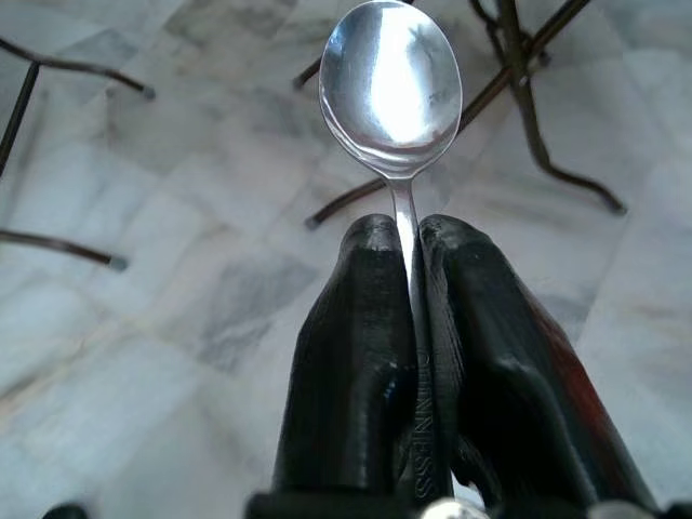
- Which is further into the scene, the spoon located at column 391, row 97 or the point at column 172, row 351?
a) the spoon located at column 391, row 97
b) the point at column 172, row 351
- b
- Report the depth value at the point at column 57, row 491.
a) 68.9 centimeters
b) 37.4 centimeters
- a
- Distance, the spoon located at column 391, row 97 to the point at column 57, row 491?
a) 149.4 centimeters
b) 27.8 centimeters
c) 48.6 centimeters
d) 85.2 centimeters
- d
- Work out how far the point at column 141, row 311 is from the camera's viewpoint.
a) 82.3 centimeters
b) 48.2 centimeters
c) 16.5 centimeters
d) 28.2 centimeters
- a
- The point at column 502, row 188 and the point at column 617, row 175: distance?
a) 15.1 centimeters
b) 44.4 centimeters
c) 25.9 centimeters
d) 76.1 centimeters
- c
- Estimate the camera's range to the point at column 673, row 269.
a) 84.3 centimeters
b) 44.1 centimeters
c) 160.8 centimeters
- a
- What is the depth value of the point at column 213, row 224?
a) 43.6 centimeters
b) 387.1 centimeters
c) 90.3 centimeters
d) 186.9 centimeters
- c
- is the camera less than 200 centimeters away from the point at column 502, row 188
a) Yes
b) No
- a
